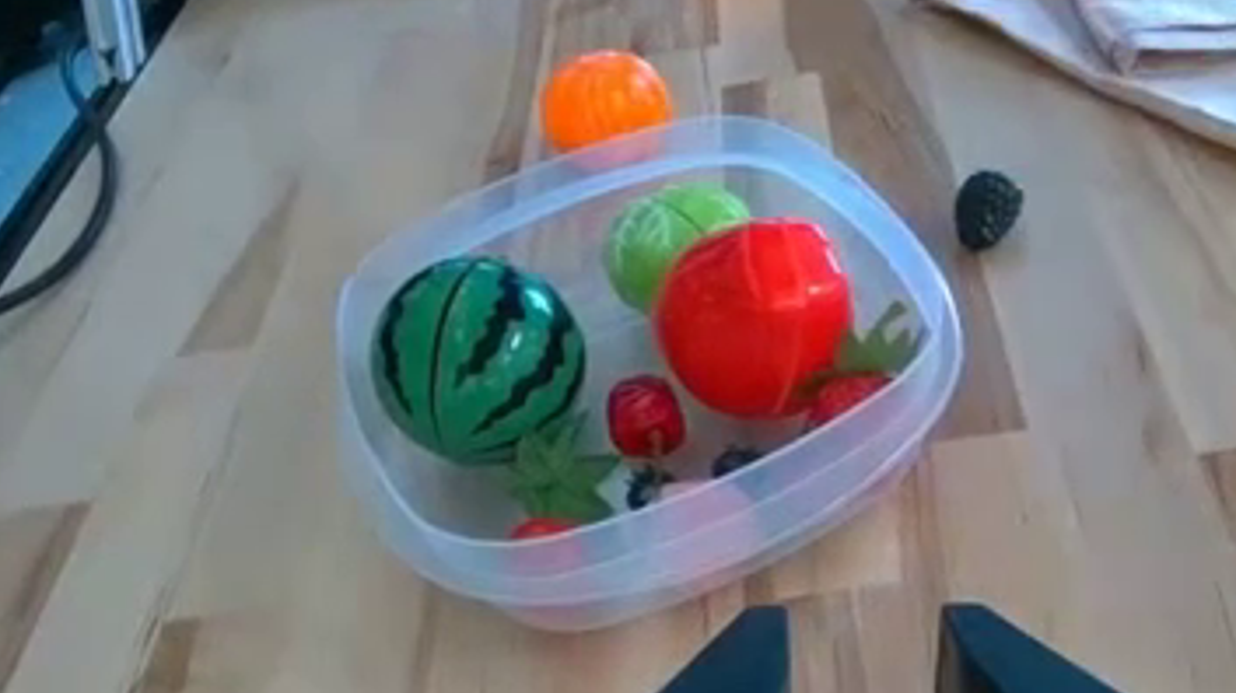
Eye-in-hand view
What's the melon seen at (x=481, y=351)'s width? 5.6 cm.
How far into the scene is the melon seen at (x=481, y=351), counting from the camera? 30.3 cm.
